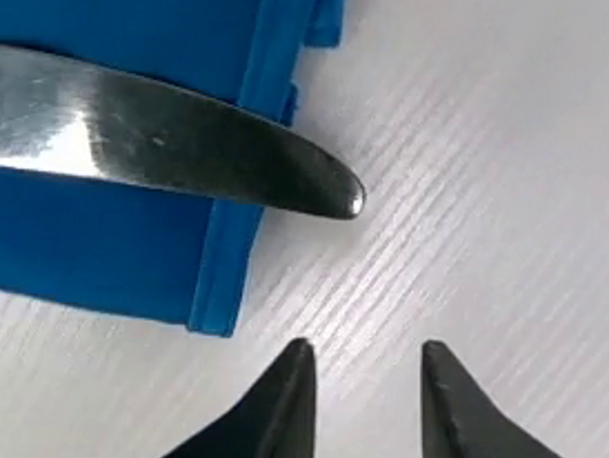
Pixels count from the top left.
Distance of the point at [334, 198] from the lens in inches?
6.3 inches
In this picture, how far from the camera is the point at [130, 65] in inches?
6.0 inches
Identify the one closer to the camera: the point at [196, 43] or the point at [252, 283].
The point at [196, 43]
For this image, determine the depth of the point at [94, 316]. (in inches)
7.0 inches
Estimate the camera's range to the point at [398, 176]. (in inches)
6.8 inches
